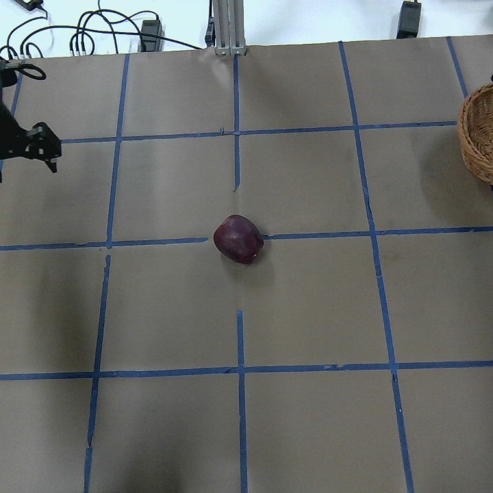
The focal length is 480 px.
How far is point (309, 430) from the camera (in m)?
0.74
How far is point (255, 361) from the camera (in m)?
0.79
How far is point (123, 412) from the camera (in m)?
0.77
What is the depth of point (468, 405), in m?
0.75
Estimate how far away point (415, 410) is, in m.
0.74
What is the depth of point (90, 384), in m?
0.79
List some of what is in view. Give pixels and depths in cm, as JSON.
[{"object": "aluminium frame post", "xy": [229, 36], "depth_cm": 102.2}, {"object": "black power adapter", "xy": [409, 16], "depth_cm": 115.8}]
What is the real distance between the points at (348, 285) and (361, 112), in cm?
38.2
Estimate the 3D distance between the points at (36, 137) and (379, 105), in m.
0.67
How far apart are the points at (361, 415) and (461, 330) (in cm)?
22.5
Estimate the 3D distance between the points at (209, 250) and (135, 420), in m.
0.31
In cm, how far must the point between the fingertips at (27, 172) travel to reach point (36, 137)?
10.6
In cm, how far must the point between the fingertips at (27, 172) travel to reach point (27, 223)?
16.1
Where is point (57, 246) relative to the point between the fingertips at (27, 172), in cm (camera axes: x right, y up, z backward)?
1.2, -12.3, -10.7
